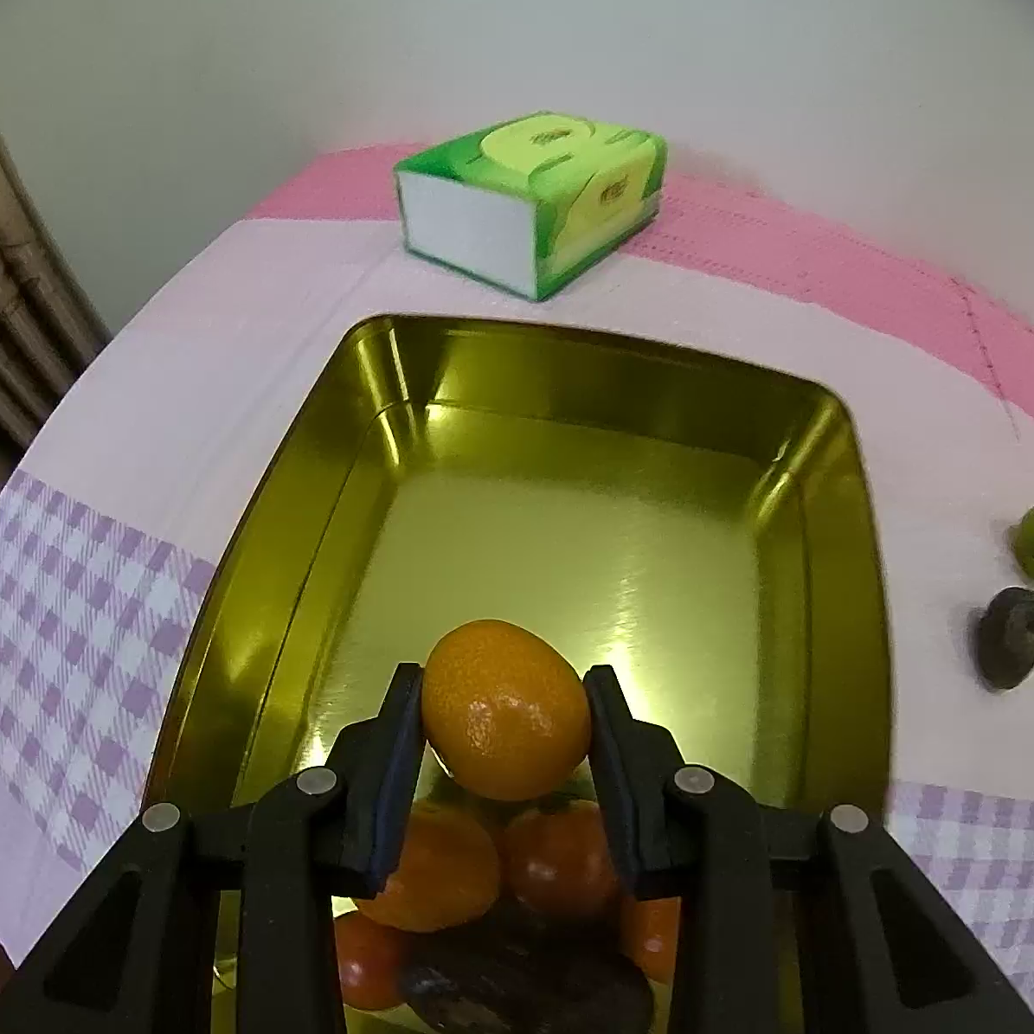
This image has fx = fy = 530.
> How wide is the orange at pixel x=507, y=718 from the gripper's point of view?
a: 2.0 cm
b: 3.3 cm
b: 3.3 cm
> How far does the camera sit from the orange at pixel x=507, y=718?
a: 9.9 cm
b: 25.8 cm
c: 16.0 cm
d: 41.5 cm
a: 9.9 cm
